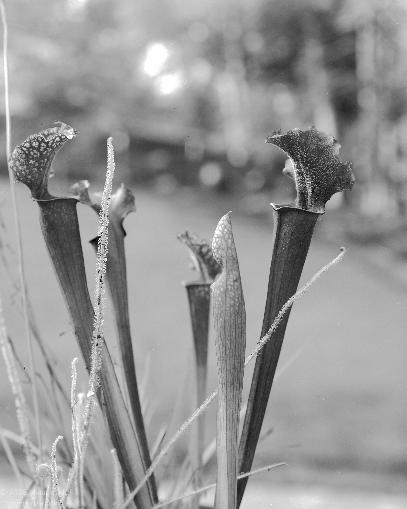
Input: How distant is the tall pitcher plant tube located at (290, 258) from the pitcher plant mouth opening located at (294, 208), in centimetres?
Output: 2.9 centimetres
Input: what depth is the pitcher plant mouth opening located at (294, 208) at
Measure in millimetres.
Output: 364 millimetres
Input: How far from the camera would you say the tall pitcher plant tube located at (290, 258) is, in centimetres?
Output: 36.9 centimetres
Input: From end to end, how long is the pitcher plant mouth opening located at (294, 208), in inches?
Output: 1.2 inches
